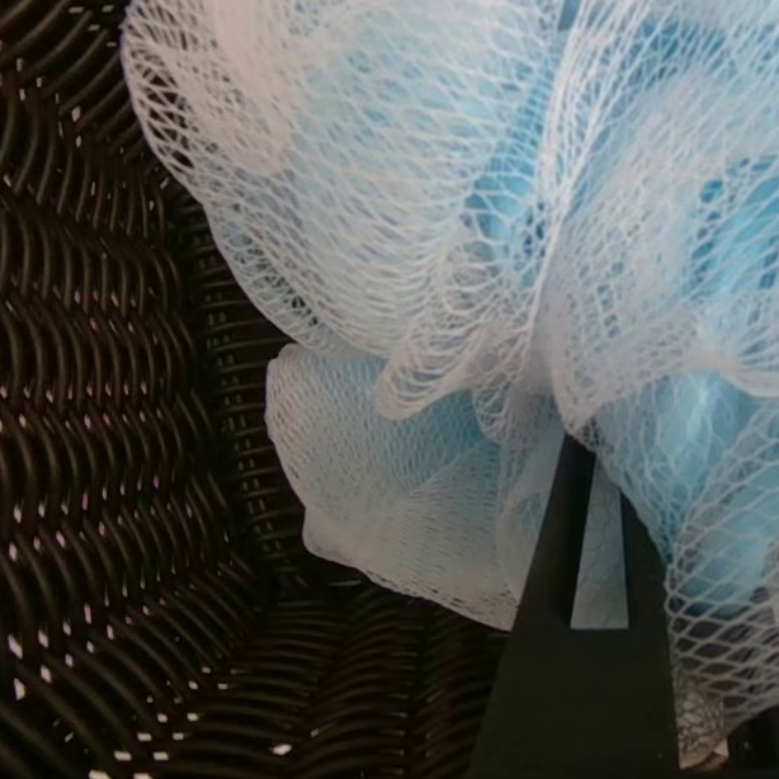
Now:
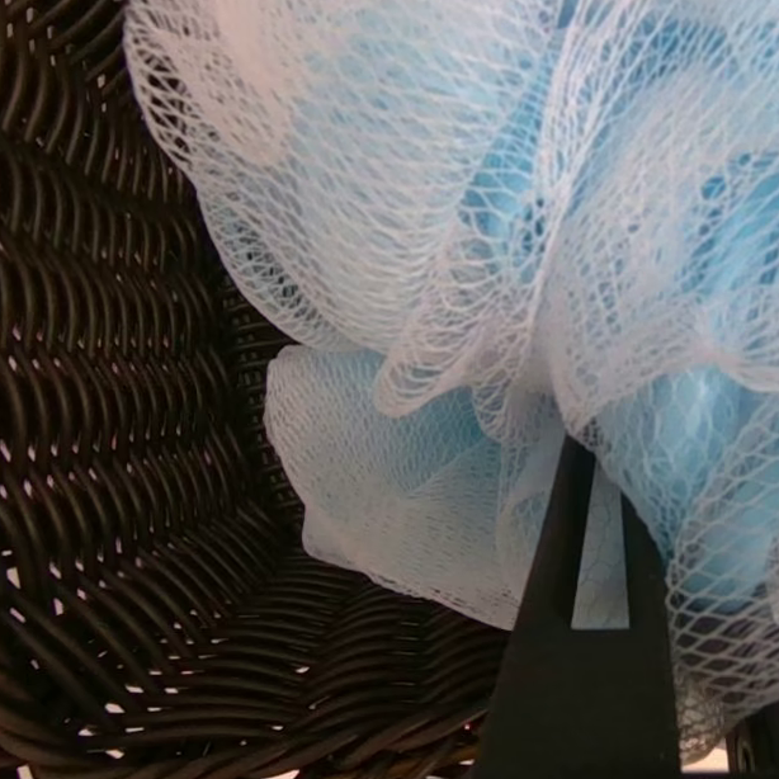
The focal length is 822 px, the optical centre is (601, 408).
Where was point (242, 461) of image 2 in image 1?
[226, 509]
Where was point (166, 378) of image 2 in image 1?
[144, 427]
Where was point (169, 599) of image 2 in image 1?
[142, 672]
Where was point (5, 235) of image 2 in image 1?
out of view
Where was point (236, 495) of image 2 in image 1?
[219, 546]
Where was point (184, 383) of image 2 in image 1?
[164, 430]
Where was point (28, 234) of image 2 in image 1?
out of view
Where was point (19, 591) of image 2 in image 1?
out of view
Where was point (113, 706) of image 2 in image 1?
out of view
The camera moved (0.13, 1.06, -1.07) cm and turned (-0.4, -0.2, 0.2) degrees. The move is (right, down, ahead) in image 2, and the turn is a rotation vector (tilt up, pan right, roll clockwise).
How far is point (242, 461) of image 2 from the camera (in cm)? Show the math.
Same point in image 1: (226, 509)
Lens distortion: small
Corrected for the turn = (226, 509) rotated by (0.4, 0.2, -0.2) degrees = (230, 504)
Shift in y = 504 − 461 = 43 px
Pixels from centre = 504 − 408 = 96 px
Depth = (focal length × move down − pixels from centre × move ahead) / shift = (822 × 1.06 − 96 × (-1.07)) / 43 = (871.32 − (-102.72)) / 43 = 974.04 / 43 = 22.7 cm
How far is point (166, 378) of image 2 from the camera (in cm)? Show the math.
Same point in image 1: (144, 427)
Lens distortion: small
Corrected for the turn = (144, 427) rotated by (0.4, 0.2, -0.2) degrees = (148, 423)
Shift in y = 423 − 378 = 45 px
Pixels from centre = 423 − 408 = 15 px
Depth = (focal length × move down − pixels from centre × move ahead) / shift = (822 × 1.06 − 15 × (-1.07)) / 45 = (871.32 − (-16.05)) / 45 = 887.37 / 45 = 19.7 cm
